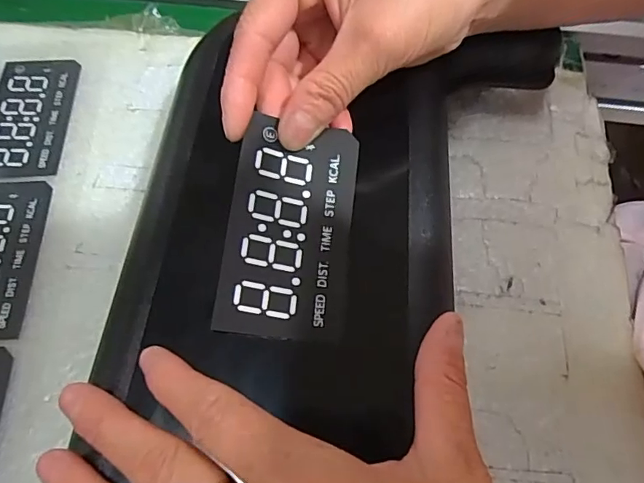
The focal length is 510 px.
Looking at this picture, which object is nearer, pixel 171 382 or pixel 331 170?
pixel 171 382

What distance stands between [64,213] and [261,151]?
0.13 m

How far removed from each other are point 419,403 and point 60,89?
28.6 centimetres

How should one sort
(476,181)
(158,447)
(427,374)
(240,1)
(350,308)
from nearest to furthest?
(158,447)
(427,374)
(350,308)
(476,181)
(240,1)

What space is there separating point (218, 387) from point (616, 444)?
0.17m

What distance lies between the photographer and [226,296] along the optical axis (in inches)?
7.71

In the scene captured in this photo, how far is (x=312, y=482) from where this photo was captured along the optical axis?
133 millimetres

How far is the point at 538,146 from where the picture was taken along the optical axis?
0.30 m

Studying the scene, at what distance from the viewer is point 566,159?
0.963 ft

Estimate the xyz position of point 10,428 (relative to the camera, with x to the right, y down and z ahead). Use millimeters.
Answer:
(-137, 82, 223)

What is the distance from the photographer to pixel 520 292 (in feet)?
0.83

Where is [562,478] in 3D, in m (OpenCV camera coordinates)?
(0.100, 0.099, 0.213)

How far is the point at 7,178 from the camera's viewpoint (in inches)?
11.28

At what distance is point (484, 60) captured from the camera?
0.937 ft

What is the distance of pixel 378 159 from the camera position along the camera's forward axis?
29.0 cm

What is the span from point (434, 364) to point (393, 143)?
0.15m

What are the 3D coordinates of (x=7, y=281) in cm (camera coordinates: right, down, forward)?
(-15.8, 2.0, 25.6)

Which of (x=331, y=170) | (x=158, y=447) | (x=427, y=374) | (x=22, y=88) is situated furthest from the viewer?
(x=22, y=88)

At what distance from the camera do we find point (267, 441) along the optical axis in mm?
143

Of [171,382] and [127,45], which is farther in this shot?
[127,45]

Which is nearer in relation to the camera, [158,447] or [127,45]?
[158,447]

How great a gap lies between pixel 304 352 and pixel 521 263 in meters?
0.13

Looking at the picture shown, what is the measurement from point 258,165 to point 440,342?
0.10 metres
